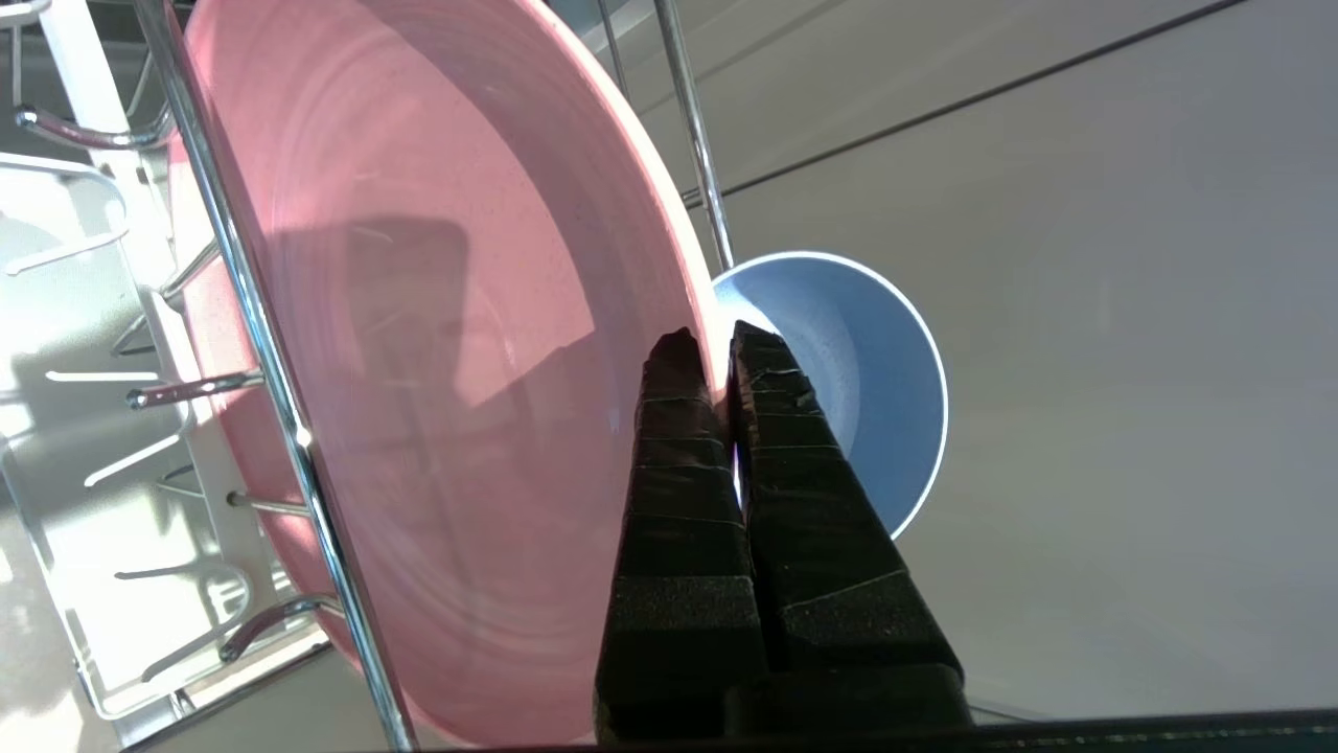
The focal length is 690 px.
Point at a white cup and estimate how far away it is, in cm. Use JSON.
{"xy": [801, 294], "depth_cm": 25.8}
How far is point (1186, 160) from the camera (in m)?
0.253
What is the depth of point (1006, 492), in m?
0.341
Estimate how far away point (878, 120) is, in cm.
33.6
